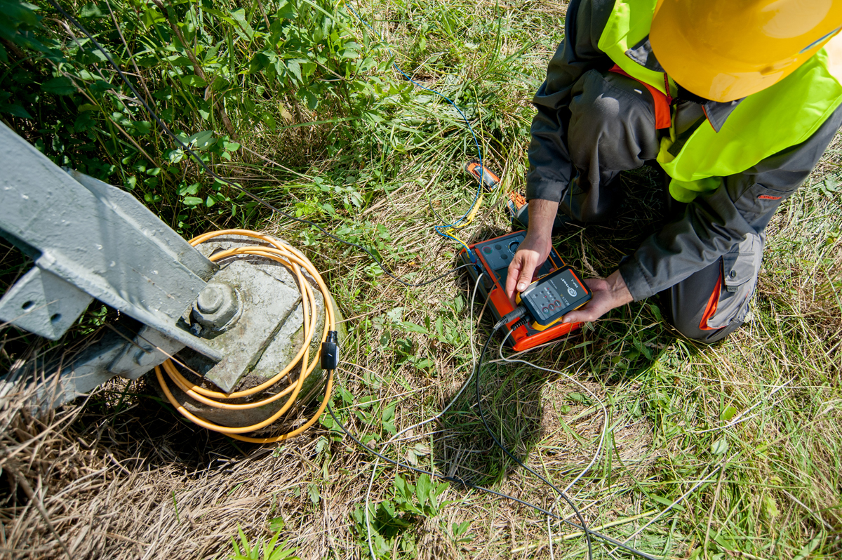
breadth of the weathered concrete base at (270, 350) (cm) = 35.5
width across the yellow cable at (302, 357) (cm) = 36.5
